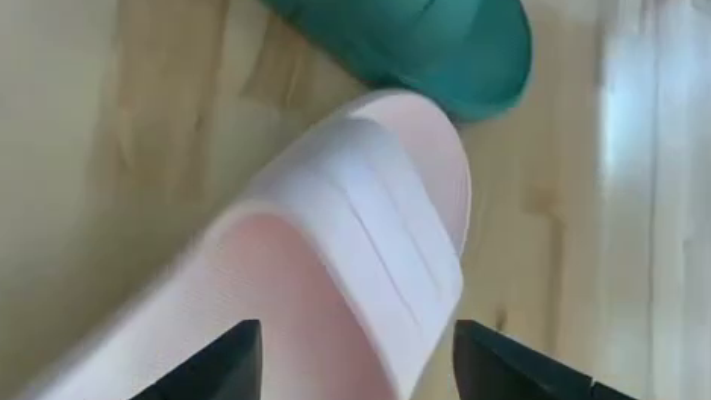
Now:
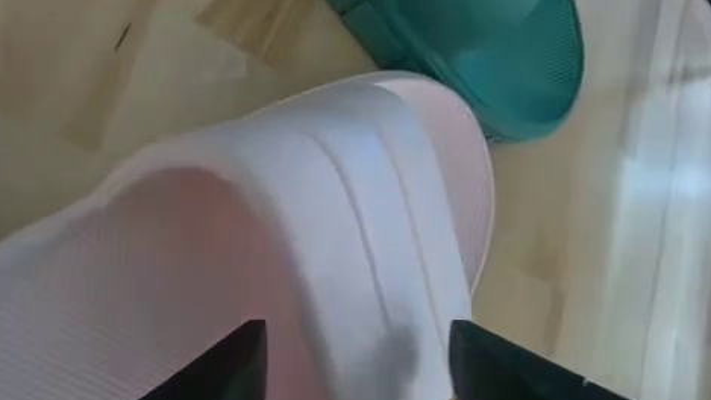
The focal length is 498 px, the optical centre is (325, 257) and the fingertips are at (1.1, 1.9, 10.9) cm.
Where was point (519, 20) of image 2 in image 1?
[461, 37]
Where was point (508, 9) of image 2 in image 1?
[450, 33]
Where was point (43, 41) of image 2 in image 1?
[156, 138]
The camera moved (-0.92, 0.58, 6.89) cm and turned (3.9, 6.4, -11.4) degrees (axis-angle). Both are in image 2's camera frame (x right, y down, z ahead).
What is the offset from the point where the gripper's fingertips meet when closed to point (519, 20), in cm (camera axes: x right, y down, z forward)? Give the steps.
In image 1: (461, 37)
Lens distortion: small
Corrected for the turn = (461, 37) rotated by (-3.9, -6.4, 11.4) degrees = (436, 105)
Parallax in y = 105 - 20 = 85 px
Pixels from centre = 105 - 257 = -152 px
Depth = (focal length · move down - pixels from centre · move ahead) / parallax = (498 · 0.58 - (-152) · 6.89) / 85 = (288.84 - (-1047.28)) / 85 = 1336.12 / 85 = 15.7 cm
Right of the camera = (x - centre x) · depth / focal length = (519 - 325) · 15.7 / 498 = 6.1 cm
Down from the camera = (y - centre y) · depth / focal length = (20 - 257) · 15.7 / 498 = -7.5 cm
Offset = (right, down, depth) - fingertips = (6.1, -7.5, 15.7) - (1.1, 1.9, 10.9) = (5.0, -9.4, 4.8) cm
Between the fingers? no
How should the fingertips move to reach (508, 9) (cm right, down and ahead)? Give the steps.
In image 1: (450, 33)
Lens distortion: small
Corrected for the turn = (450, 33) rotated by (-3.9, -6.4, 11.4) degrees = (426, 99)
Parallax in y = 99 - 9 = 90 px
Pixels from centre = 99 - 257 = -158 px
Depth = (focal length · move down - pixels from centre · move ahead) / parallax = (498 · 0.58 - (-158) · 6.89) / 90 = (288.84 - (-1088.62)) / 90 = 1377.46 / 90 = 15.3 cm
Right of the camera = (x - centre x) · depth / focal length = (508 - 325) · 15.3 / 498 = 5.6 cm
Down from the camera = (y - centre y) · depth / focal length = (9 - 257) · 15.3 / 498 = -7.6 cm
Offset = (right, down, depth) - fingertips = (5.6, -7.6, 15.3) - (1.1, 1.9, 10.9) = (4.5, -9.5, 4.4) cm
Between the fingers? no
